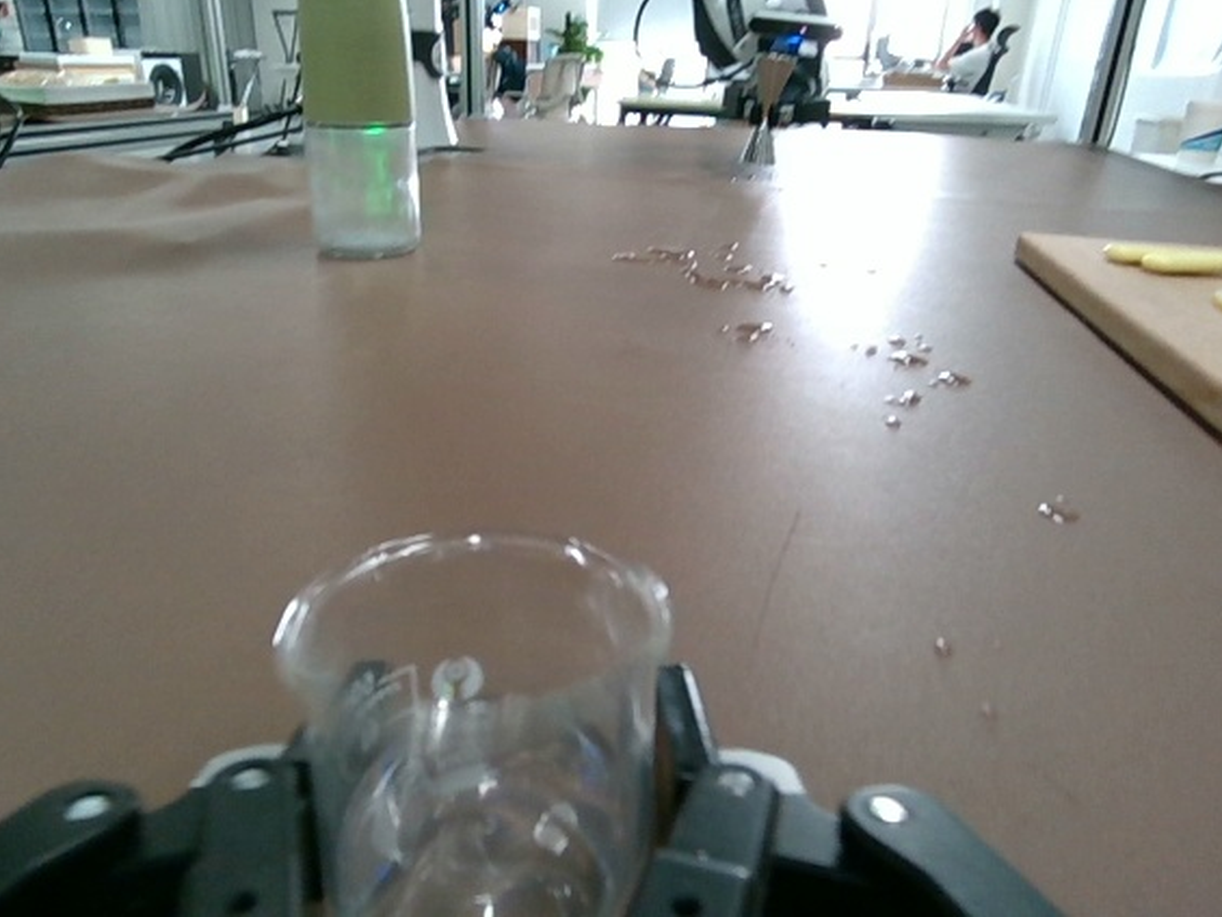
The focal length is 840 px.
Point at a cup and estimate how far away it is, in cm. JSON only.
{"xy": [437, 742], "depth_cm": 11.8}
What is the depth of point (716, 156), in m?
1.134
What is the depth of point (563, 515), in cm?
25.2
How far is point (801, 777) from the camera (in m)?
0.162
